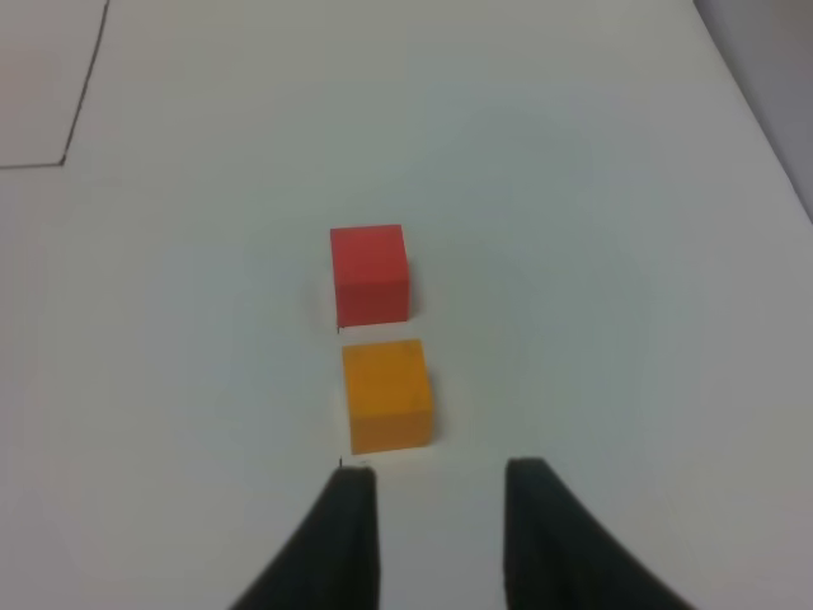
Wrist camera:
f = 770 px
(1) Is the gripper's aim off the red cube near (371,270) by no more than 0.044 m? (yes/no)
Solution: no
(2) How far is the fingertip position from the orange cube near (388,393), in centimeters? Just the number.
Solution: 24.1
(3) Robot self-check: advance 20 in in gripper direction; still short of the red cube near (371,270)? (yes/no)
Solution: no
